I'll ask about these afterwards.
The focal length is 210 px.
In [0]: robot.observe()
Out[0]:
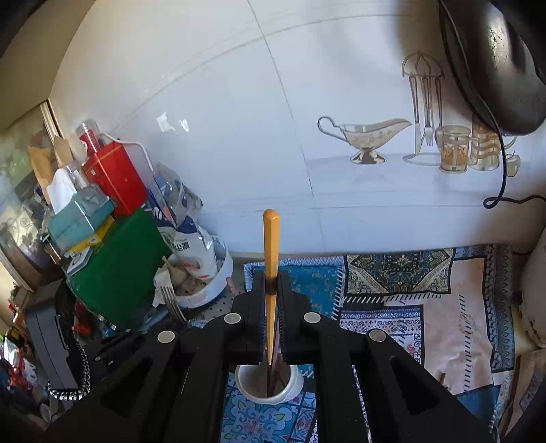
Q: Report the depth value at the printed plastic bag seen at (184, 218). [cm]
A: 34.3 cm
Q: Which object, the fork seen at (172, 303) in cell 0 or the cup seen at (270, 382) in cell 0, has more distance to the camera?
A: the fork
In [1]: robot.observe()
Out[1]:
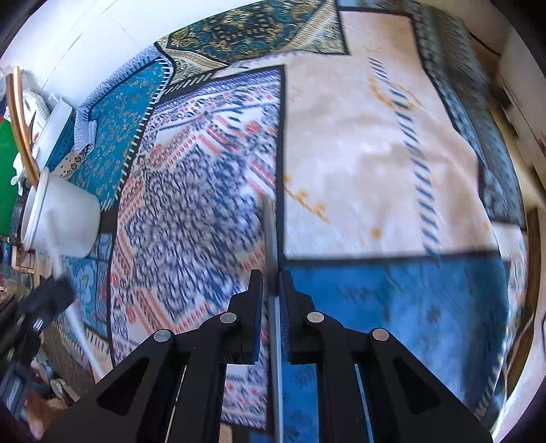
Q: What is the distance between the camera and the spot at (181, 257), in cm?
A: 15.1 cm
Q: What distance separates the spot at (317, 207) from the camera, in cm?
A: 13.3 cm
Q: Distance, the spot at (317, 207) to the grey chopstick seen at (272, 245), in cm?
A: 3.8 cm
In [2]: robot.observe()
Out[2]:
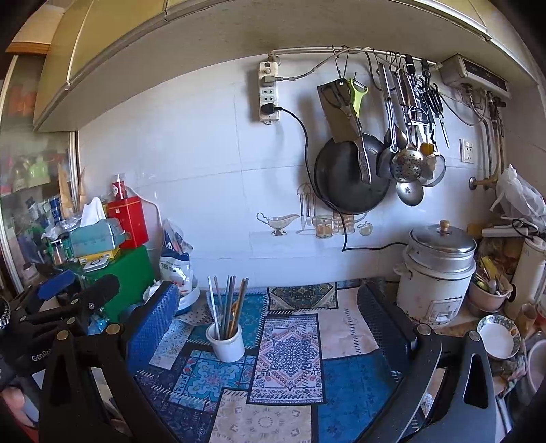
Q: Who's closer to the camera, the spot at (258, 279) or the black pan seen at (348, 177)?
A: the black pan seen at (348, 177)
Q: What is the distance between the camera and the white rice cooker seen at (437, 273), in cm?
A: 39.5 cm
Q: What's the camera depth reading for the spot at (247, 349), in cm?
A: 52.4 cm
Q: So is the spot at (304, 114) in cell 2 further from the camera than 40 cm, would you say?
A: yes
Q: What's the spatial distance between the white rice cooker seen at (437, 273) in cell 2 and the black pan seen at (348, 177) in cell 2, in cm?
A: 35.3 cm
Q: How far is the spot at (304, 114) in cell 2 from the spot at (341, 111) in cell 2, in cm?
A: 12.3 cm
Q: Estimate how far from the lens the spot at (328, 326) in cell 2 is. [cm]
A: 57.9 cm
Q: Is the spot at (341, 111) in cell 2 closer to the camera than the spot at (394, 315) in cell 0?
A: no
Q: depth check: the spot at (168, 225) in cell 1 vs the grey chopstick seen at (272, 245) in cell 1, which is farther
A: the spot at (168, 225) in cell 1
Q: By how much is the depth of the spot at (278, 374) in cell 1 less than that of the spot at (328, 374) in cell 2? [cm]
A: 29.6 cm
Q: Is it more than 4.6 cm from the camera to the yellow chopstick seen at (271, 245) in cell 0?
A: yes
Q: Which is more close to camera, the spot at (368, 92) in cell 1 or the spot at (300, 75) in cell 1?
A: the spot at (368, 92) in cell 1
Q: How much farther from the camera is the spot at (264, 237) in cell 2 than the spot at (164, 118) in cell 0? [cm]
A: 35.7 cm
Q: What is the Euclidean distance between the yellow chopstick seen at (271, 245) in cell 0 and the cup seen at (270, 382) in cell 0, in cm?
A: 28.8 cm
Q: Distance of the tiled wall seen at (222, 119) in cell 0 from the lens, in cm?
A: 30.9 cm
